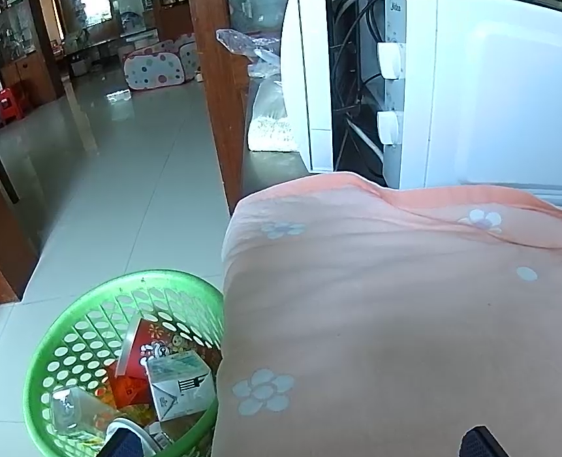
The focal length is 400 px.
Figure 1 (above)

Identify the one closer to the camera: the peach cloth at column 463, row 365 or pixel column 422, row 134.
the peach cloth at column 463, row 365

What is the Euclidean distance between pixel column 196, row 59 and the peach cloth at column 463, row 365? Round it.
~372 cm

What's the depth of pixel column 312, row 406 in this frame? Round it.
~23 cm

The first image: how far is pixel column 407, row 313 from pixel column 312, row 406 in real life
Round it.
~10 cm

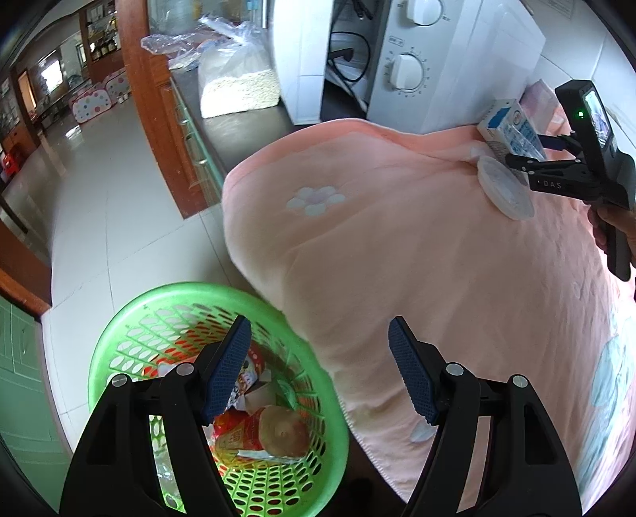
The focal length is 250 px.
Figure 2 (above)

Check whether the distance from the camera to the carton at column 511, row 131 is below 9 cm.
nope

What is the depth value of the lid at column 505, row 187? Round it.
~20 cm

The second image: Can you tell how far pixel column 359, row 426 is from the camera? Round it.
~12 cm

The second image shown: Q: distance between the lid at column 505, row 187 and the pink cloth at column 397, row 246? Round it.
~16 cm

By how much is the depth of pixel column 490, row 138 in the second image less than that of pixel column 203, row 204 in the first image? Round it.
152 cm

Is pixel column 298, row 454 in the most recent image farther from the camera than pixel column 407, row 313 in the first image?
nope

